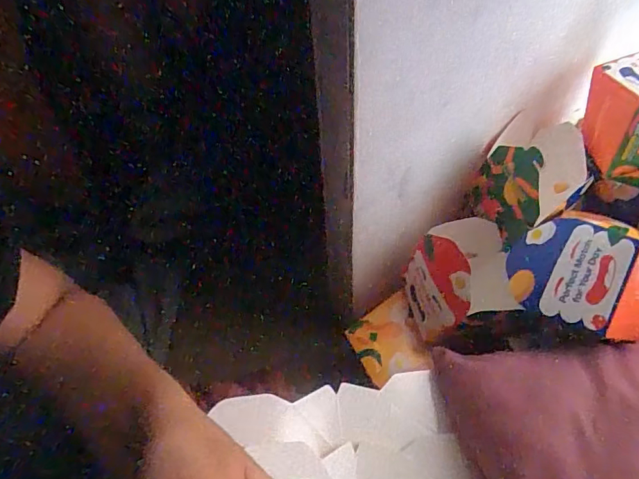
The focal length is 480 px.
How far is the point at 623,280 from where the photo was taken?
368 millimetres

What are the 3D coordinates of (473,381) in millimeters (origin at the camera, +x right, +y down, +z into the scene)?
(137, 126, 409)

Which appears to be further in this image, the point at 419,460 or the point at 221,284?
the point at 221,284

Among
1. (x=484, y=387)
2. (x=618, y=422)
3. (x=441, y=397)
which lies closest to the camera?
(x=618, y=422)

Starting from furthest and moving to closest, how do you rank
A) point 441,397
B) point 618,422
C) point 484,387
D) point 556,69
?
1. point 556,69
2. point 441,397
3. point 484,387
4. point 618,422

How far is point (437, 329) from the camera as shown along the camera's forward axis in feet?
1.644

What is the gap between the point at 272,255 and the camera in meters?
0.513

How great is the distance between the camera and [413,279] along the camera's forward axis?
1.723 feet

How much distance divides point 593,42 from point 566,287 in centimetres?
31.6

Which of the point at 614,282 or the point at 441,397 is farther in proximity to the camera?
the point at 441,397

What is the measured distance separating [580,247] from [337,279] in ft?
0.812

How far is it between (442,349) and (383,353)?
0.085m

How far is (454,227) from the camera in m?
0.505

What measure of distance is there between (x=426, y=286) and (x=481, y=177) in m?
0.144

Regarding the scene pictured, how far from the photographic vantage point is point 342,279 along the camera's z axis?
0.521 meters

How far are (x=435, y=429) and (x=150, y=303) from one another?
1.042 feet

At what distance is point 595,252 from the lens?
388 millimetres

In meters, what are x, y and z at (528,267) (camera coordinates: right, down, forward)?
(0.202, 0.027, 0.437)

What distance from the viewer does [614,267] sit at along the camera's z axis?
372mm

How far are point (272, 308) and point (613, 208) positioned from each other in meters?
0.405

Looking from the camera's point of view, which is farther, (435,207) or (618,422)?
(435,207)

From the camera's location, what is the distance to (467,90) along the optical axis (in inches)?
16.64

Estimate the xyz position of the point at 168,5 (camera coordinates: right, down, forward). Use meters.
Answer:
(-0.082, -0.130, 0.279)
